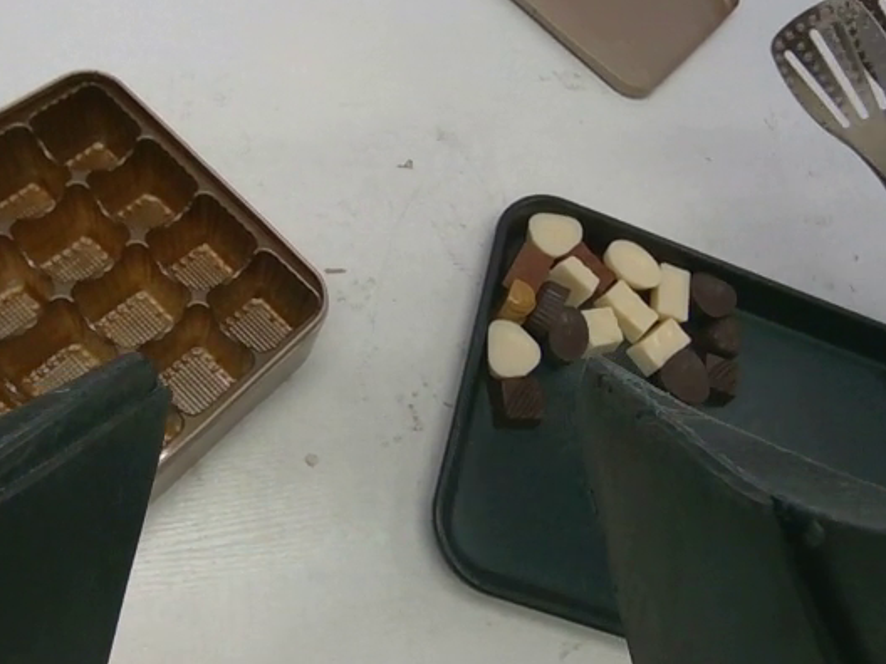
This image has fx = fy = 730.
Question: how far is the square gold-brown tin at 93,235 off the gripper centerline, left or right?
A: 0.15 m to the left
B: 0.15 m to the right
Answer: A

Question: What forward advance puts the fingertips level with the chocolate at 606,316?
A: 0.18 m
B: 0.11 m
Answer: A

Question: What lateral correction lines the TCP up with the chocolate at 606,316?
A: 0.13 m to the left
B: 0.13 m to the right
Answer: B

Question: How far is it, along the gripper's heading, from the fingertips to the black tray at 823,398?
A: 0.25 m
B: 0.16 m
C: 0.37 m
D: 0.56 m
Answer: B

